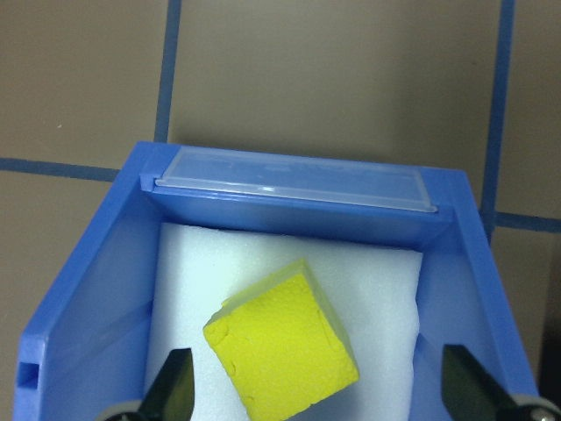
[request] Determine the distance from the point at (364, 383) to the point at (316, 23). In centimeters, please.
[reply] Just about 24.9 cm.
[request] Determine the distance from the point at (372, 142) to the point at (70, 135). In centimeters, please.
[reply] Just about 22.2 cm.
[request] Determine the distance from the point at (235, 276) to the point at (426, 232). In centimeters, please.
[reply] Just about 12.0 cm.
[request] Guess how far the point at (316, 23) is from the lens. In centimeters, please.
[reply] Maybe 29.2 cm.
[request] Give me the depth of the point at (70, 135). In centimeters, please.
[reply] It's roughly 30.1 cm from the lens.
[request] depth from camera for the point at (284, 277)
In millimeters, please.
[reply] 212 mm or so.
